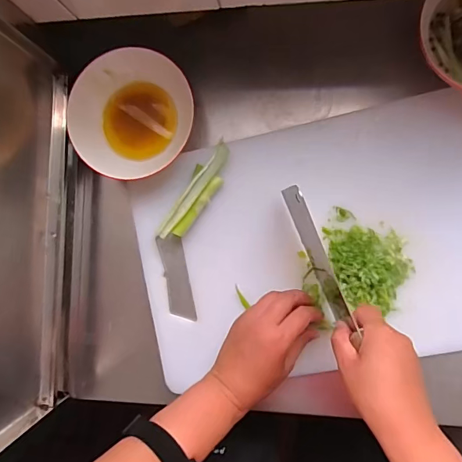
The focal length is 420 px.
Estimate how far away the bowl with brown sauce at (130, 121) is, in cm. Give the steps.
Edges: (130, 47), (130, 180)
Physical span ≈ 16.7 cm
Span in pixels = 180 - 47 = 133 px
Distance = focal length · physical span / span in pixels = 420 · 16.7 / 133 = 52.7 cm
